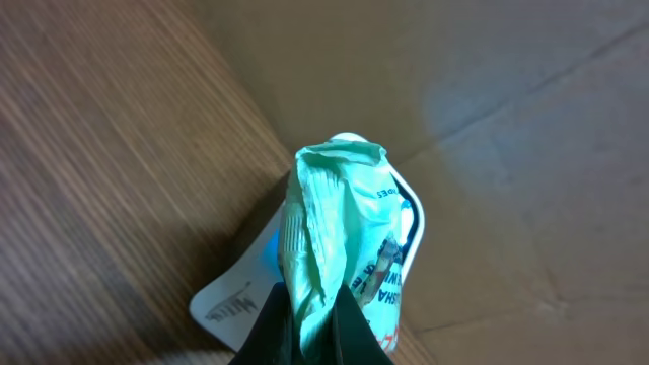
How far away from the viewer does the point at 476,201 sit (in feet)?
0.764

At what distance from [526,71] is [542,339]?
192mm

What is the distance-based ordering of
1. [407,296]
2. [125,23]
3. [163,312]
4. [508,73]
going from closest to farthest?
1. [163,312]
2. [508,73]
3. [125,23]
4. [407,296]

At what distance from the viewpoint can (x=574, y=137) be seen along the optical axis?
0.629ft

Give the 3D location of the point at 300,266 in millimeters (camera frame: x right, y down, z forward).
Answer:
(-5, 21, 81)

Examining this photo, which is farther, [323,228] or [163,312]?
[163,312]

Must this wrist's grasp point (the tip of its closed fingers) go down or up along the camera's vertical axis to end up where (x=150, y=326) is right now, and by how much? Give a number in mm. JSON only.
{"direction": "down", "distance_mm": 35}

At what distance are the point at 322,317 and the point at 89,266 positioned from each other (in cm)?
13.1

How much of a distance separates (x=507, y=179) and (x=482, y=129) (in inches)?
1.50

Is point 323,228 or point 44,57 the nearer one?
point 323,228

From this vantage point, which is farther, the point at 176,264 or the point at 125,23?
the point at 125,23

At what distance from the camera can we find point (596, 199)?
196 mm

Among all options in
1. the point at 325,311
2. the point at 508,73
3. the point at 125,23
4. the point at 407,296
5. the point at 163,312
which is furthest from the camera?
the point at 407,296

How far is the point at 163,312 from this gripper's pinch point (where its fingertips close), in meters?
0.109

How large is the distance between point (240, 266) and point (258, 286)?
12 millimetres

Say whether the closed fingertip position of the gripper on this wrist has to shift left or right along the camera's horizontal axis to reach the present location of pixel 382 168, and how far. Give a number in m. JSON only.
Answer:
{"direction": "right", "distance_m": 0.019}

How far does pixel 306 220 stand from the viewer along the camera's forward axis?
0.275ft

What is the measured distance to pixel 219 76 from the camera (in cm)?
26.6

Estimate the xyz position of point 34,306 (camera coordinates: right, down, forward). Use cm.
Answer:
(-11.7, 5.1, 13.3)

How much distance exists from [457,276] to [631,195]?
120mm

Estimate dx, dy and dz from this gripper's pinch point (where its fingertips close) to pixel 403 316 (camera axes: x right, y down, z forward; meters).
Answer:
(0.072, 0.085, 0.194)

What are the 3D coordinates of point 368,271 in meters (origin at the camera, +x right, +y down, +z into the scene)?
(0.014, 0.027, 0.098)

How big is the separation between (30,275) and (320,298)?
0.443 ft

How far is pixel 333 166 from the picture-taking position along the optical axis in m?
0.095

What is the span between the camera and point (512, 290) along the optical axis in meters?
0.239

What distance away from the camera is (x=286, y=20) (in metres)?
0.260

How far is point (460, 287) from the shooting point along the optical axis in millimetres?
258
